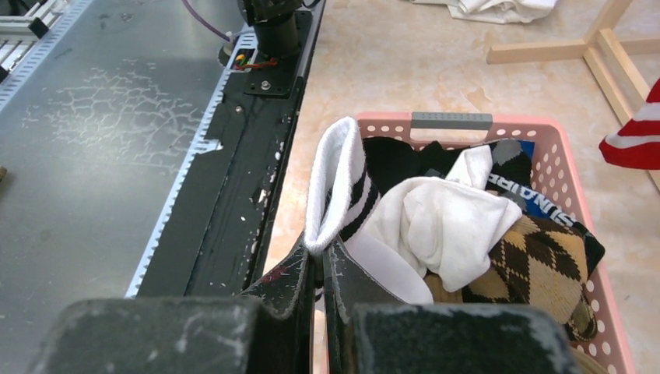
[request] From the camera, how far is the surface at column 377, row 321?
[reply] about 3.2cm
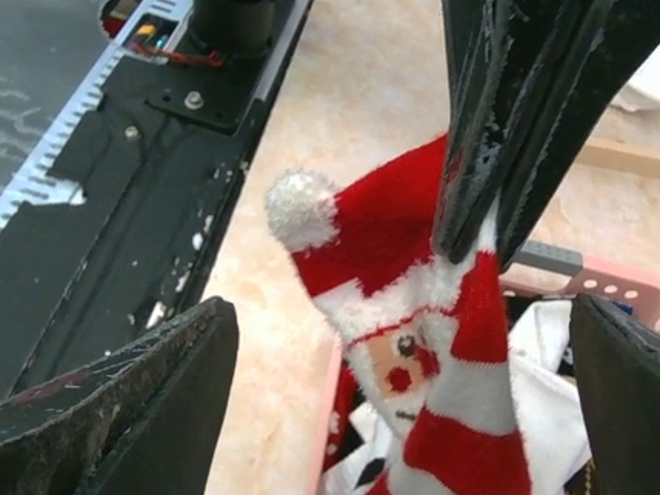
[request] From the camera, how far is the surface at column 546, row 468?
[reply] about 31.2cm
